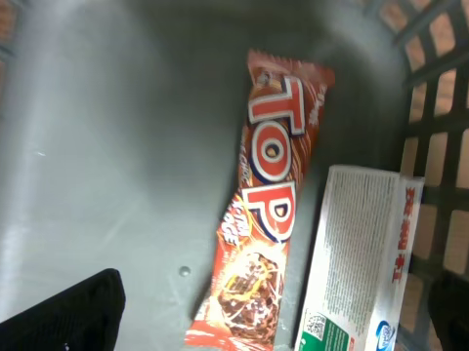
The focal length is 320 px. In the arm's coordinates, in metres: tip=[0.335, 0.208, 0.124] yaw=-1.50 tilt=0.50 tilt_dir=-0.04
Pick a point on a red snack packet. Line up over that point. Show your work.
Red snack packet: pixel (234, 326)
Spot straight below the gripper: (263, 239)
Offset right in the picture ≈ -0.016 m
Offset up in the picture ≈ -0.052 m
Picture right, in the arm's axes = (cos(yaw), sin(yaw)) = (cos(-1.50), sin(-1.50)) = (0.071, -0.997)
Picture up, in the arm's axes = (-sin(yaw), cos(yaw)) = (0.997, 0.071)
Move = offset right * picture right + offset up * picture up = -0.016 * (0.071, -0.997) + (-0.052) * (0.997, 0.071) = (-0.053, 0.012) m
New position = tip + move = (0.335, 0.208) + (-0.053, 0.012) = (0.282, 0.220) m
Length of the move = sqrt((-0.053)^2 + 0.012^2) = 0.054 m
Lined up already (within 0.02 m)? 0.054 >= 0.02, so no
